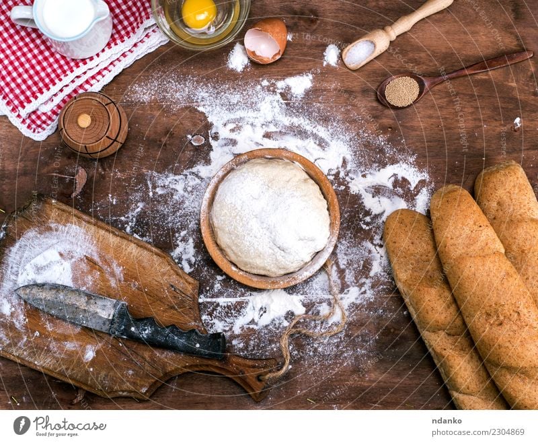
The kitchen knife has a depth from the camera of 91.7 centimeters.
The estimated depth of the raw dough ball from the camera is 91.0 centimeters.
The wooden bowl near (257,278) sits 93.8 centimeters from the camera.
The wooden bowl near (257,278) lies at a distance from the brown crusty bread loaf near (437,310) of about 22.5 centimeters.
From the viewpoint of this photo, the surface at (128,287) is 95.1 centimeters away.
